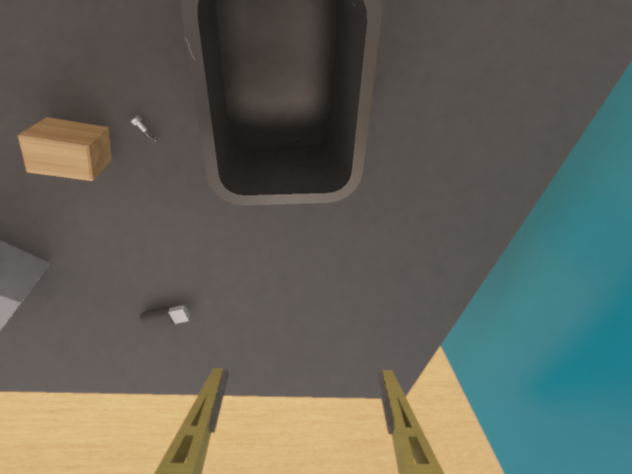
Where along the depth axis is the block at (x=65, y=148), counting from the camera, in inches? Around 9.4 in.
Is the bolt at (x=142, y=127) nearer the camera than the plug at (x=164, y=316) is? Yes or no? Yes
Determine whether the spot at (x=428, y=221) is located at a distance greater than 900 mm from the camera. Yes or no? No
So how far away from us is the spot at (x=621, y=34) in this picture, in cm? Estimated at 28.3 cm.
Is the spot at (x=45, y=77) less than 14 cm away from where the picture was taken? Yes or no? No
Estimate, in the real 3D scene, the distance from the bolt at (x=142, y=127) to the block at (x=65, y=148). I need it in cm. Around 5.5 cm, point to point.
